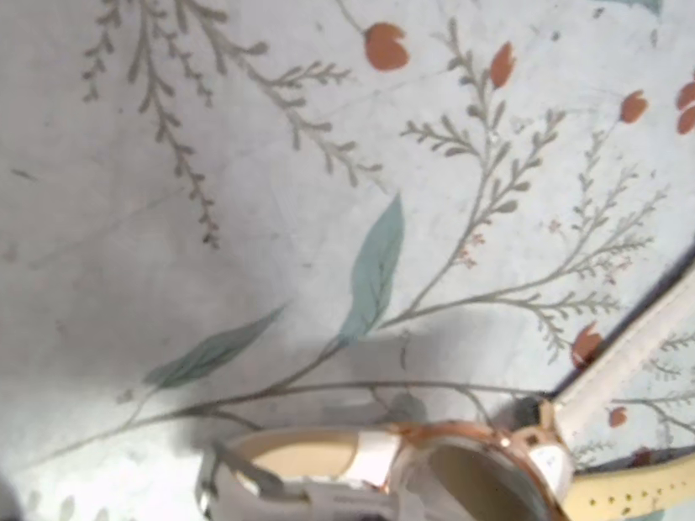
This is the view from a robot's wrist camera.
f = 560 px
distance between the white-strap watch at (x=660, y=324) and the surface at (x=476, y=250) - 7 centimeters
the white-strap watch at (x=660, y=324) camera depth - 17 centimeters
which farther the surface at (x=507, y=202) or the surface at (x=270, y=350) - The surface at (x=507, y=202)
